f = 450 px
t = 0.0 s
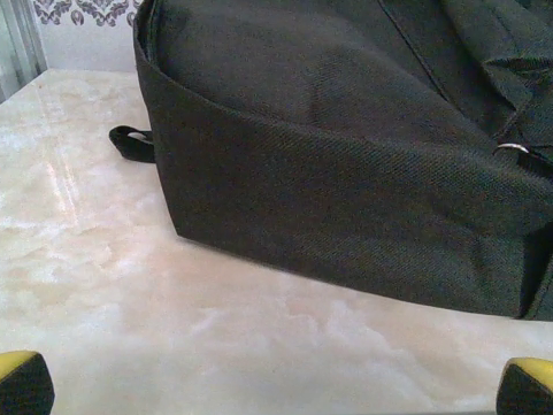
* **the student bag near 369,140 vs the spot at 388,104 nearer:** the student bag near 369,140
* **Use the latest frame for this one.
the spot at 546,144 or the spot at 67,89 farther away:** the spot at 67,89
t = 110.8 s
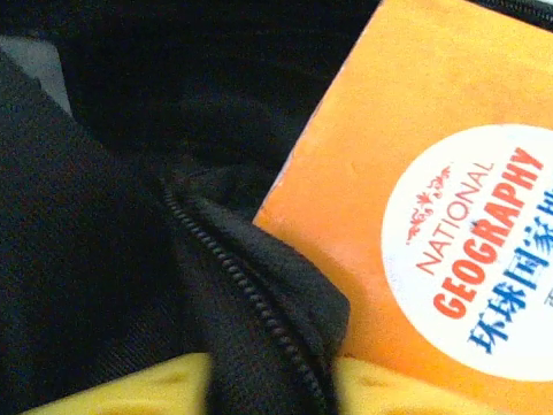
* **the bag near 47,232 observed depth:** 88 mm
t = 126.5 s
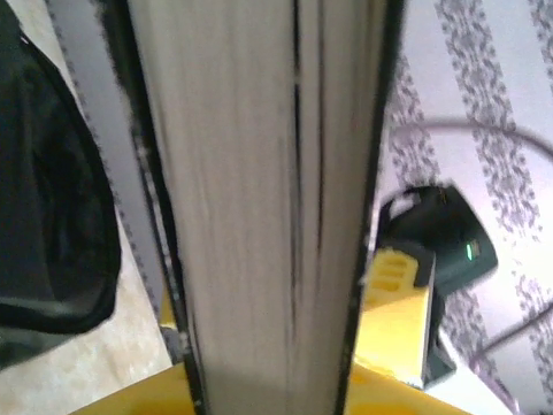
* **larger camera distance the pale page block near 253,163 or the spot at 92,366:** the spot at 92,366
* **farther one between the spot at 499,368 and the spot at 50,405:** the spot at 499,368
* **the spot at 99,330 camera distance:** 549 mm
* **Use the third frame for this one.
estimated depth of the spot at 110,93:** 775 mm
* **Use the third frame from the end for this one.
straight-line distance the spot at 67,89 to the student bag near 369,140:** 370 mm
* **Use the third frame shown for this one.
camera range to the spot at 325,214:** 52 mm
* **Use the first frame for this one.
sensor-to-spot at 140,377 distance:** 187 mm
